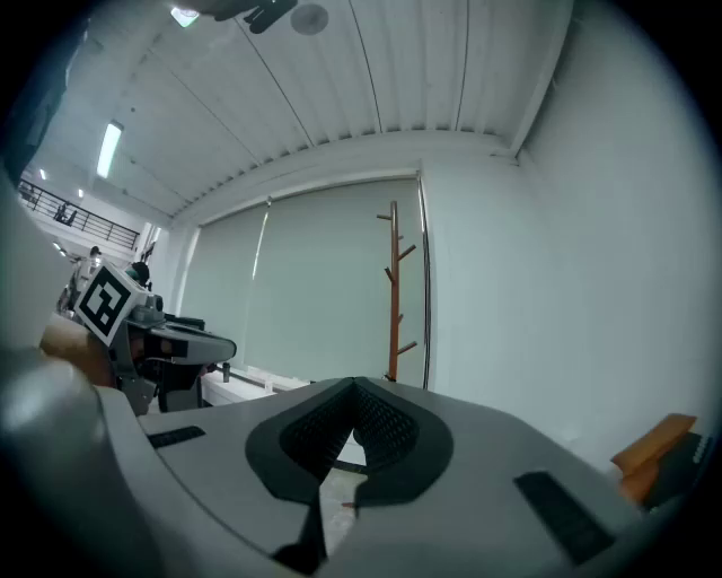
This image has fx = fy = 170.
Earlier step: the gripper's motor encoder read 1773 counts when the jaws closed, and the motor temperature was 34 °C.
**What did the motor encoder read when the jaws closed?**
The motor encoder read 1773 counts.

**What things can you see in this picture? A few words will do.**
Gripper, wooden coat rack, blinds, marker cube, ceiling lights, railing.

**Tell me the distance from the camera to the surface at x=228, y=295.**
1773 millimeters.

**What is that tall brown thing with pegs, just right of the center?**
It is a wooden coat rack.

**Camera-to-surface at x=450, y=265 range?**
1044 millimeters.

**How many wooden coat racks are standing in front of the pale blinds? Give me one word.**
One

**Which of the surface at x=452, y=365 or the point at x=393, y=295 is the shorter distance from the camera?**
The point at x=393, y=295.

